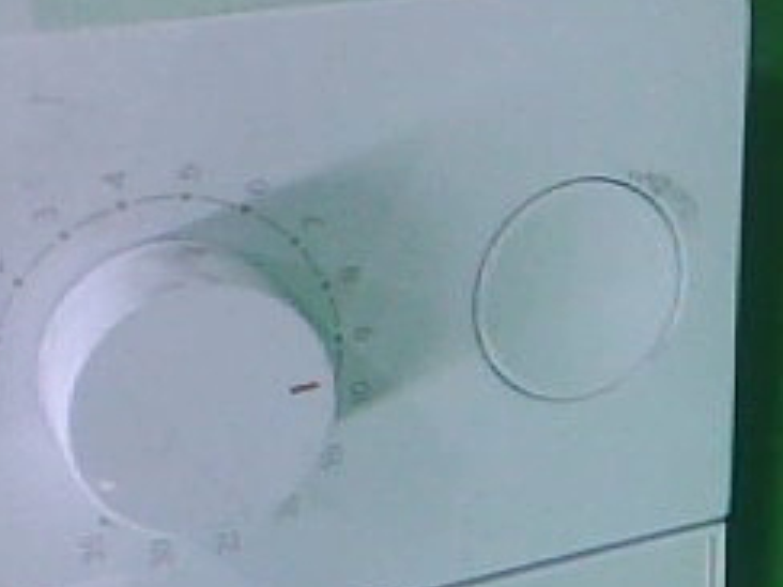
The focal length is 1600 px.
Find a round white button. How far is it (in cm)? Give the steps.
Pixel: (576, 303)
Opposite edges: (499, 366), (656, 210)
Size in pixels = sqrt((656 - 499)^2 + (366 - 210)^2) = 221 px
Physical size ≈ 3.2 cm
Distance from the camera = focal length * physical size / size in pixels = 1600 * 3.2 / 221 = 23.2 cm
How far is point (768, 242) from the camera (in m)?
0.262
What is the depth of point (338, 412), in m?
0.226
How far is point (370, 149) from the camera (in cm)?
21.4
